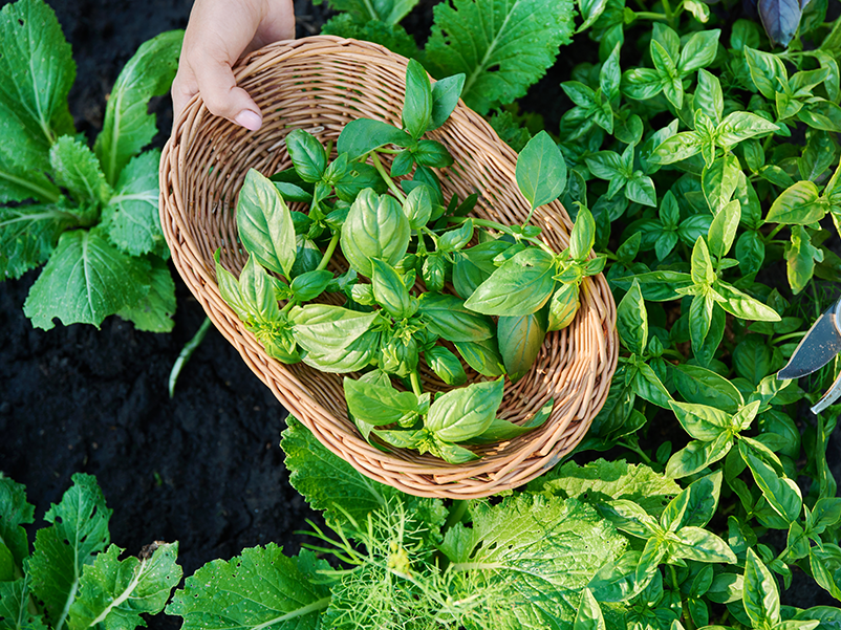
- Please report the distance between the lens and the pruner blade at 835,337. I need it in millimeters. No need to be exact.
- The depth is 639mm.
- What's the depth of the wicker basket in this frame? I need it in millimeters. No need to be exact.
- Approximately 693mm.
- Is the gap between the camera and the spot at pixel 531,443 smaller than 1000mm?
- yes
- Based on this photo, what's the distance between the spot at pixel 464,347 and the pruner blade at 835,337? I need it in millimeters. No need to be exact.
- Looks like 253mm.
